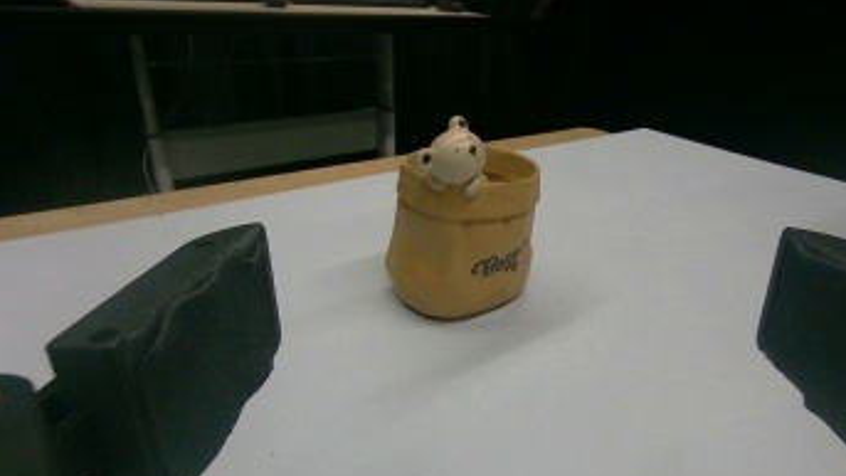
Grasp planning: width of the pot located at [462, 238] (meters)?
The width across the pot located at [462, 238] works out to 0.075 m.
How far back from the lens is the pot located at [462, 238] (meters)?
The z-distance from the camera to the pot located at [462, 238] is 0.272 m.
